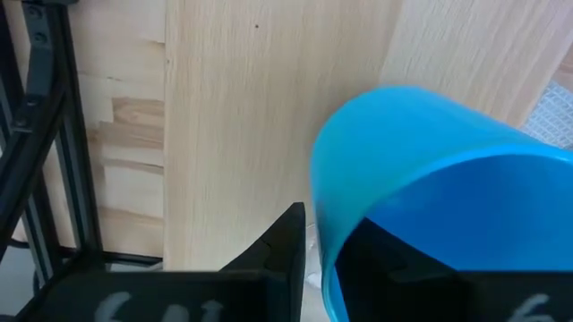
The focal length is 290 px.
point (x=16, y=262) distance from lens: 38.7 centimetres
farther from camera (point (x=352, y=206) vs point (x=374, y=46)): point (x=374, y=46)
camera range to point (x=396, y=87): 15.0 centimetres
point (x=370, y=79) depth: 14.9 centimetres
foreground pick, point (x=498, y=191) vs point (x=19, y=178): point (x=498, y=191)
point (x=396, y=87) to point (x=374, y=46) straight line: 2.4 centimetres
